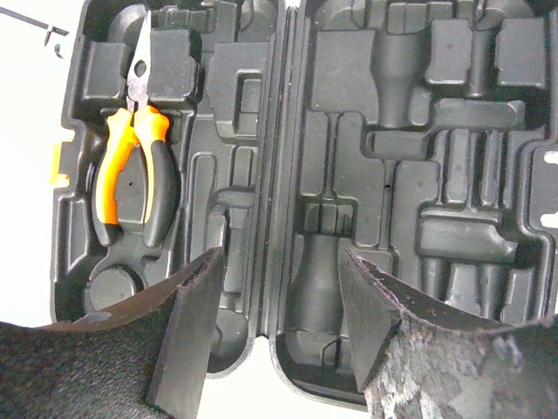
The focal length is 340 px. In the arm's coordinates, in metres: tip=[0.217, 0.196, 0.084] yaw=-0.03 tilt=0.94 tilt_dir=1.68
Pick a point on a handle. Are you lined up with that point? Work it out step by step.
Handle: at (150, 124)
Going straight down, the gripper lands at: (298, 250)
Offset right in the picture ≈ -0.096 m
Offset up in the picture ≈ 0.080 m
Picture right, in the arm's axes = (cos(yaw), sin(yaw)) = (cos(-0.03), sin(-0.03)) = (1.000, -0.030)
Picture up, in the arm's axes = (-sin(yaw), cos(yaw)) = (0.030, 1.000)
Move = offset right * picture right + offset up * picture up = -0.096 * (1.000, -0.030) + 0.080 * (0.030, 1.000) = (-0.094, 0.083) m
New position = tip + move = (0.217, 0.196) + (-0.094, 0.083) = (0.123, 0.279) m
Length of the move = sqrt((-0.094)^2 + 0.083^2) = 0.125 m
Lined up (within 0.02 m)? 0.125 >= 0.02, so no
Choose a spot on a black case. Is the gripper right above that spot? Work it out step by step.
Black case: at (386, 130)
Going straight down, the gripper lands at: (298, 250)
Offset right in the picture ≈ 0.052 m
Offset up in the picture ≈ 0.070 m
Picture right, in the arm's axes = (cos(yaw), sin(yaw)) = (cos(-0.03), sin(-0.03)) = (1.000, -0.030)
Picture up, in the arm's axes = (-sin(yaw), cos(yaw)) = (0.030, 1.000)
Move = offset right * picture right + offset up * picture up = 0.052 * (1.000, -0.030) + 0.070 * (0.030, 1.000) = (0.054, 0.068) m
New position = tip + move = (0.217, 0.196) + (0.054, 0.068) = (0.271, 0.264) m
Length of the move = sqrt(0.054^2 + 0.068^2) = 0.087 m
Lined up (within 0.02 m)? 0.087 >= 0.02, so no
